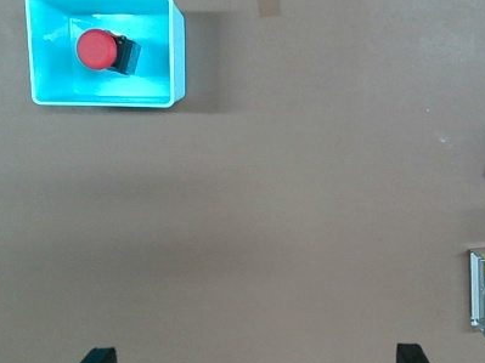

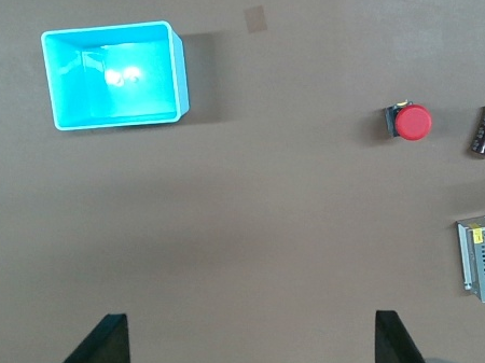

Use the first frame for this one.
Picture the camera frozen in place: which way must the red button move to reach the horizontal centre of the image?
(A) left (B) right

(B) right

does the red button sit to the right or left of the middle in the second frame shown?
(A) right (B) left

(A) right

